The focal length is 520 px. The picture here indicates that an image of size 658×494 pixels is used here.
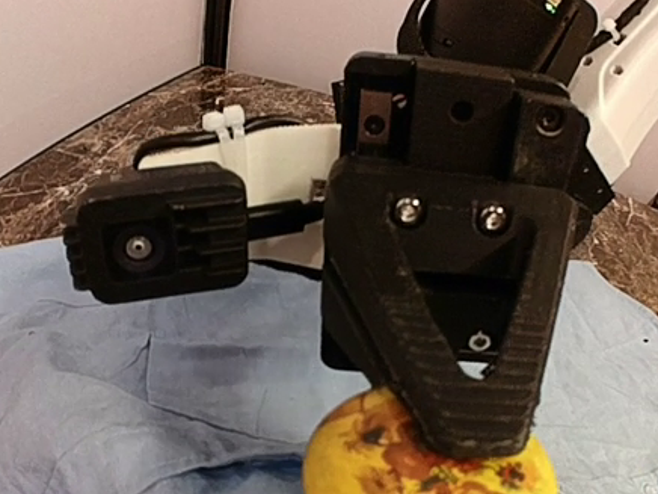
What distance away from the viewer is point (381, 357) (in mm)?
104

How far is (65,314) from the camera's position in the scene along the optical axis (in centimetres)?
31.1

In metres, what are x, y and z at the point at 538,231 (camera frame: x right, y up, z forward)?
(0.051, 0.004, 0.119)

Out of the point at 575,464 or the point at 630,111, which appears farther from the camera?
the point at 575,464

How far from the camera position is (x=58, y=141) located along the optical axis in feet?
1.81

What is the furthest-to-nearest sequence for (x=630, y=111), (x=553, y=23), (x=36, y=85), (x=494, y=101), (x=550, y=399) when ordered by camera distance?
(x=36, y=85), (x=550, y=399), (x=630, y=111), (x=553, y=23), (x=494, y=101)

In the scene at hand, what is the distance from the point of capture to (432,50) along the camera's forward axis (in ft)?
0.66

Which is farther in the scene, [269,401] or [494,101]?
[269,401]

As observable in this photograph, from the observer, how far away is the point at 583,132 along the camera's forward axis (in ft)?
0.41

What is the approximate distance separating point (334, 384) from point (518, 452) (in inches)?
9.23

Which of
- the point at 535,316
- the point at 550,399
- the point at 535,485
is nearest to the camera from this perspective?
the point at 535,485

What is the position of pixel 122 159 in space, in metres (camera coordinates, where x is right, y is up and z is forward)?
(-0.210, 0.092, 0.499)

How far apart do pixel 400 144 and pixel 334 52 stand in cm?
66.8

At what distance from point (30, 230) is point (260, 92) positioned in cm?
37.7

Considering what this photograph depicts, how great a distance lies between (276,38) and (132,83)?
250mm

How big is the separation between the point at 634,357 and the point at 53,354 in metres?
0.42

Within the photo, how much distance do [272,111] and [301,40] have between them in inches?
7.98

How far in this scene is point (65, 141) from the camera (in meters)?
0.52

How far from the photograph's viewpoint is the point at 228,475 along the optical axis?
0.22 metres

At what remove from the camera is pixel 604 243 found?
506 millimetres

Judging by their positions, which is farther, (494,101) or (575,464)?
(575,464)

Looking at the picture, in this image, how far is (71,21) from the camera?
19.83 inches

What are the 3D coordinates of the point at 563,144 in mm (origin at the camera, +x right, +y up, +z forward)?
(62, 28, 127)
